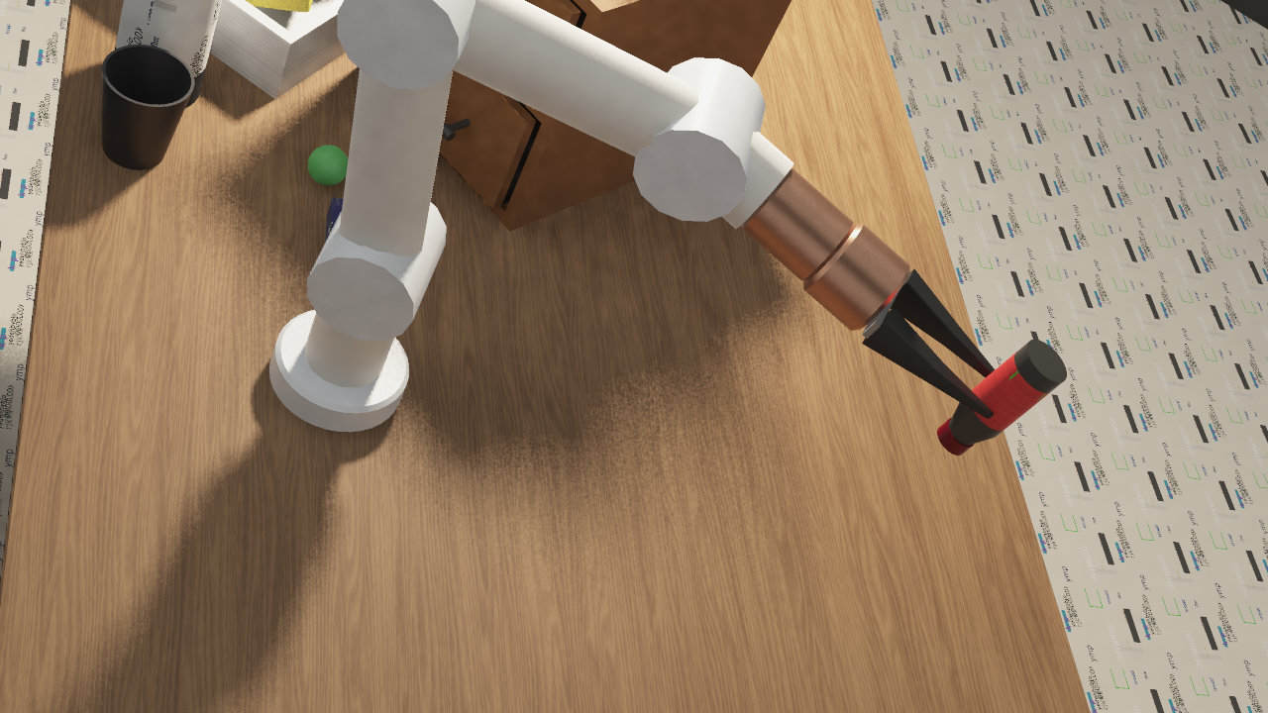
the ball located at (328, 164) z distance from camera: 1.81 m
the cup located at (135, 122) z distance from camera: 1.71 m
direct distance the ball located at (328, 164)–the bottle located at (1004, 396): 0.70 m
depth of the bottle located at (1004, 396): 1.51 m
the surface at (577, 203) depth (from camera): 1.94 m
